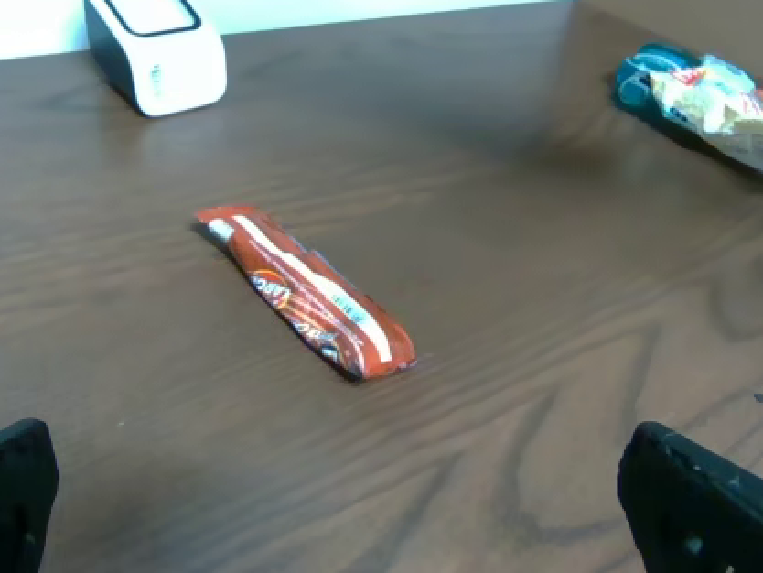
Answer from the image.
Could you estimate how far the packet near (348, 328) is from the fingertips of the gripper (cm)? Digits only. Answer: 23.1
